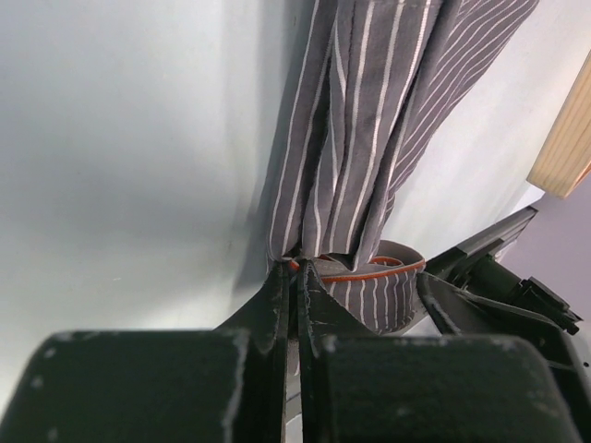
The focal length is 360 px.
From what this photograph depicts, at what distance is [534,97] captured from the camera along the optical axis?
0.910 feet

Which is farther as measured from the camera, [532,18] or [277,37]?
[532,18]

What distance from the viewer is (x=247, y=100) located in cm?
10.5

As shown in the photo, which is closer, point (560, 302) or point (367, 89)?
point (367, 89)

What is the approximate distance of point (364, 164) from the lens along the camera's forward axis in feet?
0.421

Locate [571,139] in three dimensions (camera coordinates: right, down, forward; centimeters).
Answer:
(28.8, -9.1, 37.7)

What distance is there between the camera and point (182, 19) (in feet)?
0.265

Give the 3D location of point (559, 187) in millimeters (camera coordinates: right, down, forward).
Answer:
(318, -46, 436)

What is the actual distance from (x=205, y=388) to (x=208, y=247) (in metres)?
0.104

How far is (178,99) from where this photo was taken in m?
0.091

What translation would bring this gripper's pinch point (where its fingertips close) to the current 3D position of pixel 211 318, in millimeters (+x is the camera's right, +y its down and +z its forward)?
(-37, 24, 12)

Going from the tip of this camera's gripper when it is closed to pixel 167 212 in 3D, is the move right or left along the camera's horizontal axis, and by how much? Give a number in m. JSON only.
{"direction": "left", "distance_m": 0.039}

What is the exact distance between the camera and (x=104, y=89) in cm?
7.9

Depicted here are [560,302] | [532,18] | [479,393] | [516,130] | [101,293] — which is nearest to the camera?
[479,393]

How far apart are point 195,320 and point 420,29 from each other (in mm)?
136

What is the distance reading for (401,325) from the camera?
0.171 m

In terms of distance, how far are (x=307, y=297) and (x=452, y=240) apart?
1.114 feet

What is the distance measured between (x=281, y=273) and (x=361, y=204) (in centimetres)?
4.2

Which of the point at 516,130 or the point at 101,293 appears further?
the point at 516,130

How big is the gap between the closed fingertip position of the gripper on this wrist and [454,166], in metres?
0.163

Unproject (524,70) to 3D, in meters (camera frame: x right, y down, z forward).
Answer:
(0.147, -0.101, 0.232)

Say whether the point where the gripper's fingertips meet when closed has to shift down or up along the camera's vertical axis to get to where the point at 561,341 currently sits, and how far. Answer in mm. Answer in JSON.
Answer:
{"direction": "down", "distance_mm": 36}

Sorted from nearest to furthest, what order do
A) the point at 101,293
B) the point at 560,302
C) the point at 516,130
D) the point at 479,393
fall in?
the point at 479,393, the point at 101,293, the point at 516,130, the point at 560,302

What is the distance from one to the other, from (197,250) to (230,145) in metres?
0.041

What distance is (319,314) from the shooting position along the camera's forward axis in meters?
0.089

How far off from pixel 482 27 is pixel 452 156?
11.0 centimetres

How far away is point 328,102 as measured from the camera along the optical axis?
0.119 metres
